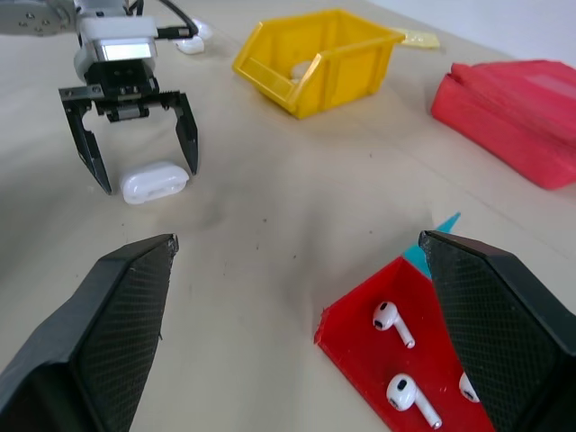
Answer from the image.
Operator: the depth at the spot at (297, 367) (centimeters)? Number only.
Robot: 22.2
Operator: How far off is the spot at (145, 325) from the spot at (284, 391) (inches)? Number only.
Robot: 6.3
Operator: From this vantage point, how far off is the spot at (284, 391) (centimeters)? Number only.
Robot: 21.1
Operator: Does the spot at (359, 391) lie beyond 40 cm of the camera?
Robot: no
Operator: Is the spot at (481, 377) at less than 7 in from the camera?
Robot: yes
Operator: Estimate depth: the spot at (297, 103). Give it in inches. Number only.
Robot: 16.1
